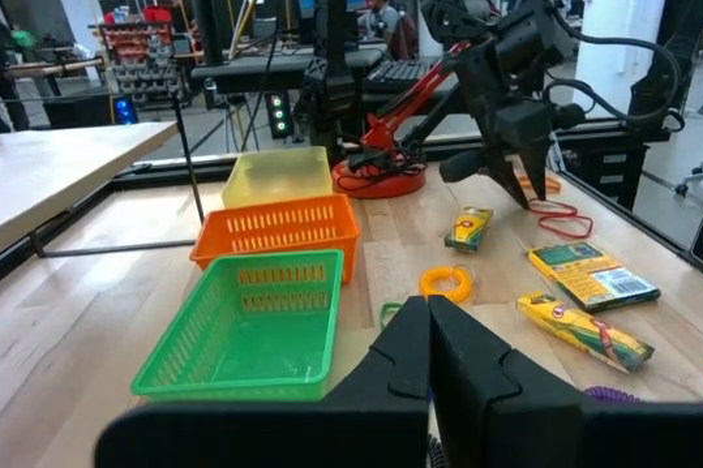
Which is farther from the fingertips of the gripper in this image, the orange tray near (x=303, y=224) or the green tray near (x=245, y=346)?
the orange tray
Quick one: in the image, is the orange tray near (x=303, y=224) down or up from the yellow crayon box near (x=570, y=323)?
up
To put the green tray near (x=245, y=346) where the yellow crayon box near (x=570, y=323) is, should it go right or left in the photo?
right
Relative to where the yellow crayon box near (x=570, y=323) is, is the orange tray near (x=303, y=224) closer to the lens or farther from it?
farther
